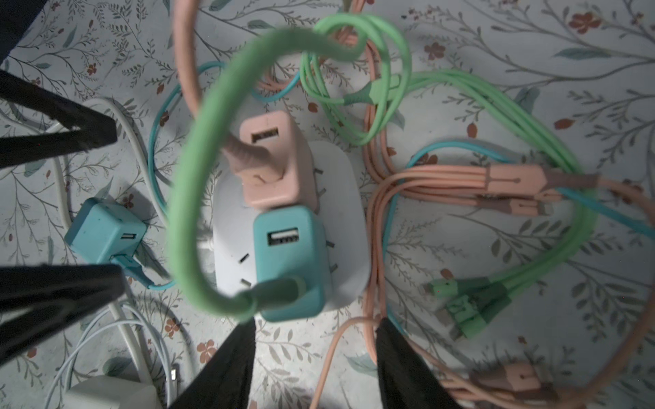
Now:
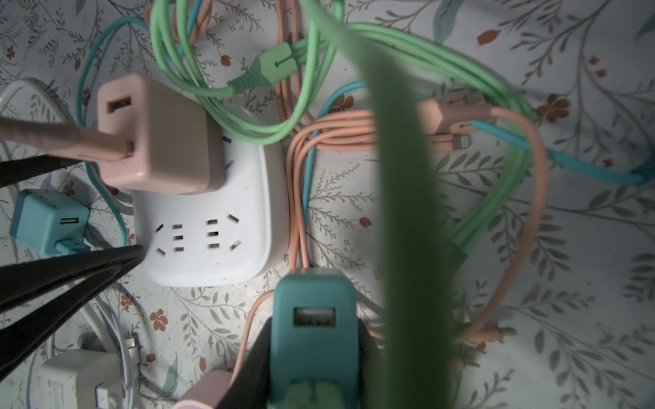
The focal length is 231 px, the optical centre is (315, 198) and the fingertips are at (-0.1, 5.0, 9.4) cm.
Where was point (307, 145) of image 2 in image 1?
[391, 191]
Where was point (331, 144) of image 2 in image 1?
[417, 192]
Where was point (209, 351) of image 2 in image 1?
[263, 393]
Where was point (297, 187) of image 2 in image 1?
[379, 230]
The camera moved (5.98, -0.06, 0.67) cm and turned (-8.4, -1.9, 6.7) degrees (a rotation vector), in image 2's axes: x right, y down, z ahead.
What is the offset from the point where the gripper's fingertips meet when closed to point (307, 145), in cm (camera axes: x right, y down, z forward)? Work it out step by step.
In image 1: (391, 191)
Lens distortion: small
With the camera's turn undone = (391, 191) rotated by (8.4, 1.9, -6.7) degrees = (398, 147)
Parallax in x = 398 - 307 = 91 px
Pixels from centre = 398 - 315 = 83 px
Depth = (focal length * move right - pixels from centre * move ahead) / parallax = (231 * 5.98 - 83 * 0.67) / 91 = (1381.38 - 55.61) / 91 = 1325.77 / 91 = 14.6 cm
Right of the camera: about -0.5 cm
Down from the camera: about -3.1 cm
From the fingertips = (right, down, depth) - fingertips = (-0.5, -3.1, 14.6) - (-0.1, 5.0, 9.4) = (-0.4, -8.1, 5.2) cm
If I closed now, would that point be between the fingertips? no
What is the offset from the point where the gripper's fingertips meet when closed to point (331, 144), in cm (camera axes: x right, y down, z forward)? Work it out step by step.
In image 1: (417, 192)
Lens distortion: small
With the camera's turn undone = (417, 192) rotated by (8.4, 1.9, -6.7) degrees = (425, 145)
Parallax in x = 425 - 331 = 94 px
Pixels from centre = 425 - 315 = 110 px
Depth = (focal length * move right - pixels from centre * move ahead) / parallax = (231 * 5.98 - 110 * 0.67) / 94 = (1381.38 - 73.7) / 94 = 1307.68 / 94 = 13.9 cm
Right of the camera: about 0.9 cm
Down from the camera: about -3.1 cm
From the fingertips = (right, down, depth) - fingertips = (0.9, -3.1, 13.9) - (-0.1, 5.0, 9.4) = (1.0, -8.1, 4.5) cm
If I closed now, would that point be between the fingertips? no
